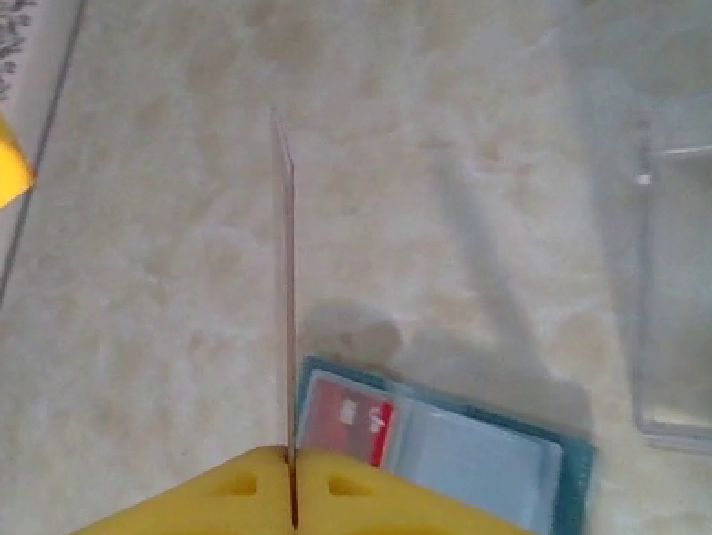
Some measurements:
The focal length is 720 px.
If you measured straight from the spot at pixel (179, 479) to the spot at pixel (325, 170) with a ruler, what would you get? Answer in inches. 8.1 in
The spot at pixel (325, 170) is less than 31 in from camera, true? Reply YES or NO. YES
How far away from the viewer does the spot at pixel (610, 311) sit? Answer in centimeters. 27.8 cm
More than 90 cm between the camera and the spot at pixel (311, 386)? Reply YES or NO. NO
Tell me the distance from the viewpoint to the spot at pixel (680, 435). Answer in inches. 10.0 in
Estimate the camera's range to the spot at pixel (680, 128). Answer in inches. 10.8 in
